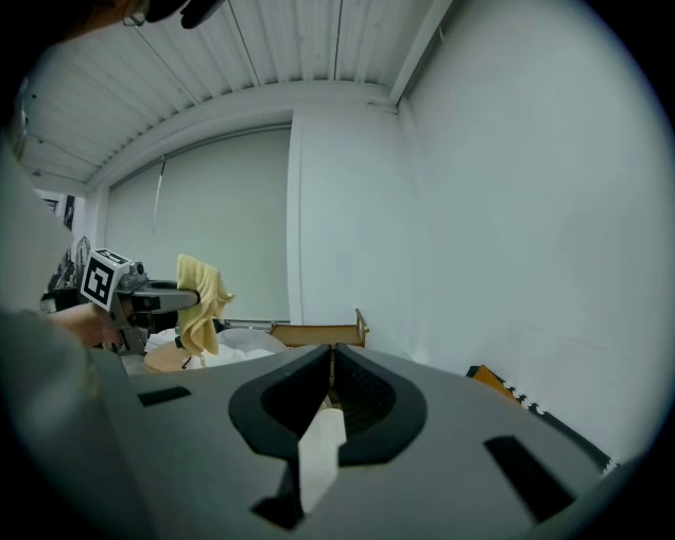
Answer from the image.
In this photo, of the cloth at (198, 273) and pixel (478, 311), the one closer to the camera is the cloth at (198, 273).
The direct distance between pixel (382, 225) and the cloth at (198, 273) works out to 1.23 m.
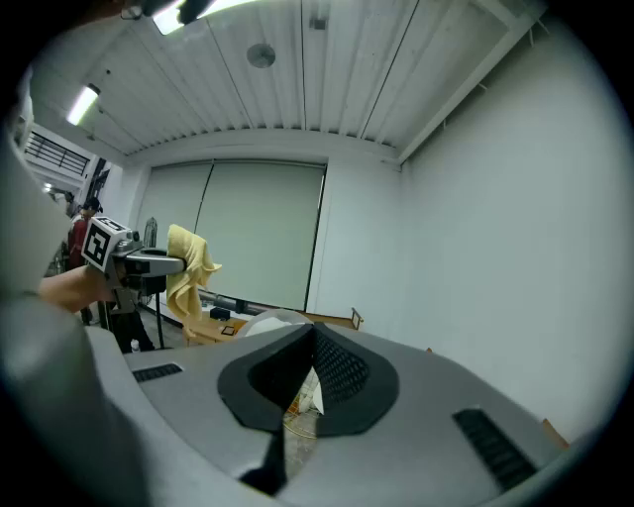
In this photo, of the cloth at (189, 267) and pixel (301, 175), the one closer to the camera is the cloth at (189, 267).
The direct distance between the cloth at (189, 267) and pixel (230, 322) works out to 1.65 m.
